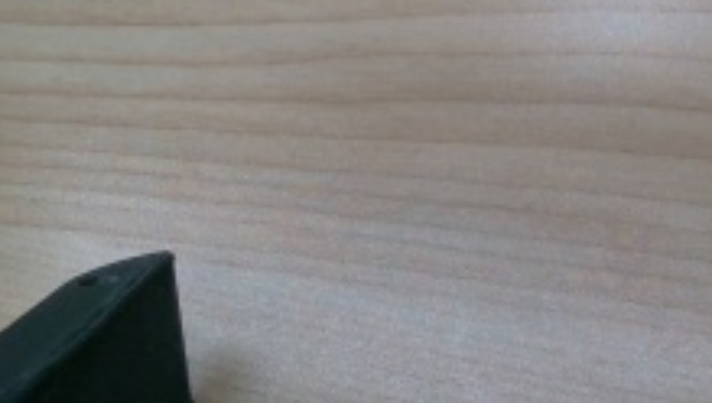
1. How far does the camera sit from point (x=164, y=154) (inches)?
4.9 inches
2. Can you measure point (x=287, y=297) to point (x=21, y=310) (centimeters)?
4.0 centimeters
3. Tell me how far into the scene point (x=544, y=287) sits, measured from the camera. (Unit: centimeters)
10.5 centimeters
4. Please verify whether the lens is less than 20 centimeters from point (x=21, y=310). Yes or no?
yes
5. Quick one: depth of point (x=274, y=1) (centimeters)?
14.0 centimeters
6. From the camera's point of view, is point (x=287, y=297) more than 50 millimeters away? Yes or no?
yes
